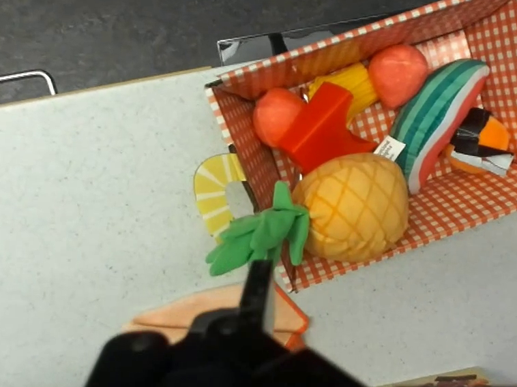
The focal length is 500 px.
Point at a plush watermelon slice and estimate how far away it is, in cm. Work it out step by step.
Location: (438, 119)
Edge pixels: (407, 103), (453, 131)
Size in pixels = √((453 - 407)² + (131 - 103)²) = 54 px
Physical size ≈ 4.8 cm
Distance from the camera = focal length × physical size / size in pixels = 500 × 4.8 / 54 = 44.4 cm
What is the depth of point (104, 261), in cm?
48.1
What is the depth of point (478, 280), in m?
0.536
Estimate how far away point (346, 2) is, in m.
1.294
